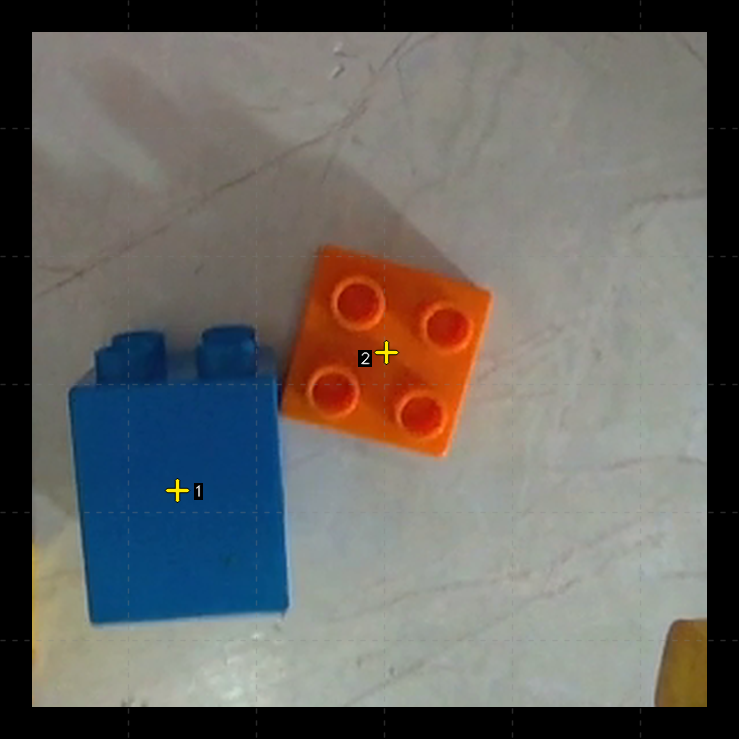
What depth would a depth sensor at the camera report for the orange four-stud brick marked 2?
15.9 cm

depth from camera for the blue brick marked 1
14.0 cm

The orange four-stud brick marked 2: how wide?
3.2 cm

